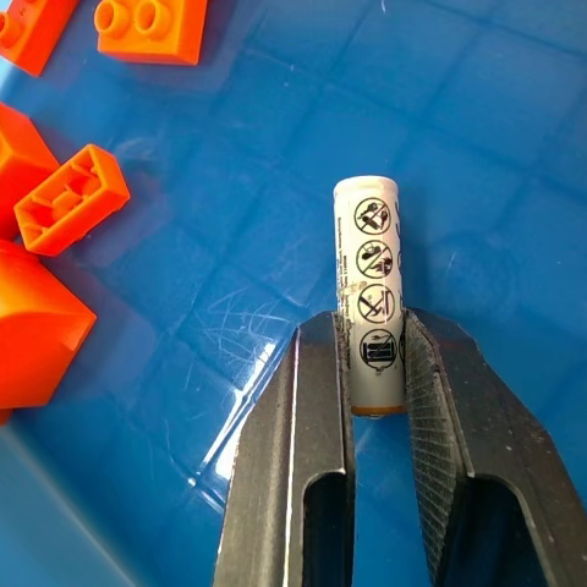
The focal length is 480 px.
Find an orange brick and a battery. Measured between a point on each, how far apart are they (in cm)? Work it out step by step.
Orange brick: at (140, 31), depth ≈ 13.7 cm
Battery: at (371, 308), depth ≈ 9.4 cm
Difference across the image ≈ 9.8 cm
Depth difference = 13.7 - 9.4 = 4.3 cm
Distance = sqrt(difference across the image^2 + depth difference^2) = sqrt(9.8^2 + 4.3^2) = 10.7 cm
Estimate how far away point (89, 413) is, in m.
0.139
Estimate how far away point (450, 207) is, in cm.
11.2
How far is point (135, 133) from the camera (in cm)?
14.9
